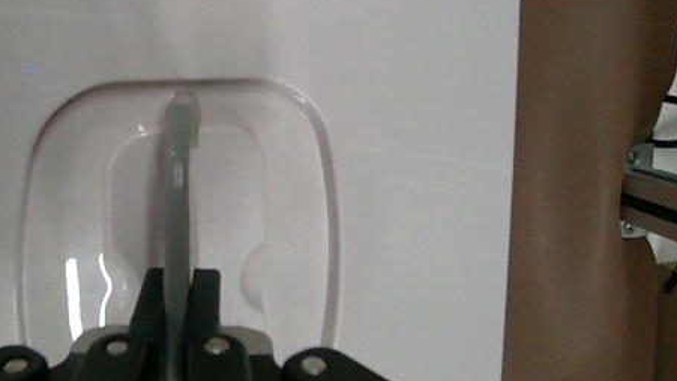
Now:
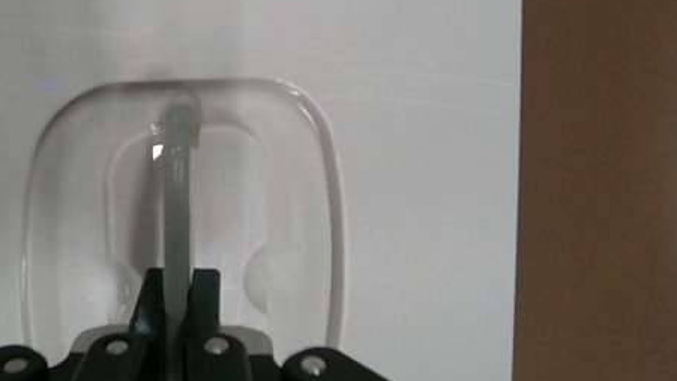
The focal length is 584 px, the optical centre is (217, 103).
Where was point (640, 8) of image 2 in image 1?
hidden
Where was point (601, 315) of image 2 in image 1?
hidden
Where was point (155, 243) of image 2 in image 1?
moved
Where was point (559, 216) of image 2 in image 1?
hidden
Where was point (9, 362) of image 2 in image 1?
on the gripper
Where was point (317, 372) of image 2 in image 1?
on the gripper
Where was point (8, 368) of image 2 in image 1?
on the gripper
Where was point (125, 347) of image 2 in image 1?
on the gripper
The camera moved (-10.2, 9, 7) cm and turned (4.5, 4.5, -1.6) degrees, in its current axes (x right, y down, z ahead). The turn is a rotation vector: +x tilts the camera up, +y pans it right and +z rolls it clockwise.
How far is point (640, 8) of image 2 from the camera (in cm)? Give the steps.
Match in image 1: hidden, so can't triangulate
Estimated depth ≈ 39.7 cm
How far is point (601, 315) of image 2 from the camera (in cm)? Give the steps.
Match in image 1: hidden, so can't triangulate
Estimated depth ≈ 40.4 cm
